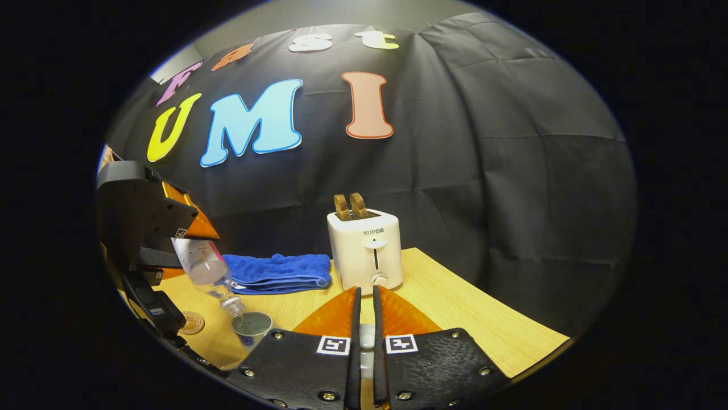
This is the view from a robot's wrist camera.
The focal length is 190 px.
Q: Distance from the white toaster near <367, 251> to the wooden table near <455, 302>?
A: 187 mm
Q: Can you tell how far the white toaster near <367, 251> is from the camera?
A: 298 mm
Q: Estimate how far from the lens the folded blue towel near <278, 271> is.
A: 372 mm
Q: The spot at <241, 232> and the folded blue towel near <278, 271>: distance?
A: 205 mm
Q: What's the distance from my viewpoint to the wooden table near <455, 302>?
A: 244 mm
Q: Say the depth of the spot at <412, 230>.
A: 581 mm
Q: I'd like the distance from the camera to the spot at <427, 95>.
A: 531 mm
